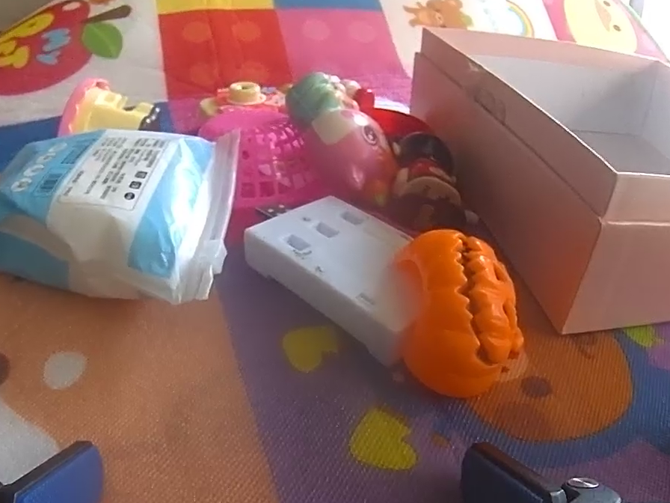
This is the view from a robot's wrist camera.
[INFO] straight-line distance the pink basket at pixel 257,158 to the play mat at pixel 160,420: 13 cm.
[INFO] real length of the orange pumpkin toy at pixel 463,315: 6 cm.
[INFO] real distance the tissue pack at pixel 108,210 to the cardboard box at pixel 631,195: 18 cm.
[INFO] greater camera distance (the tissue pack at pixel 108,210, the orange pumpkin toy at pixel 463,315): The tissue pack.
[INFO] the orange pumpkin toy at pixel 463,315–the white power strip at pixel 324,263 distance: 6 cm.
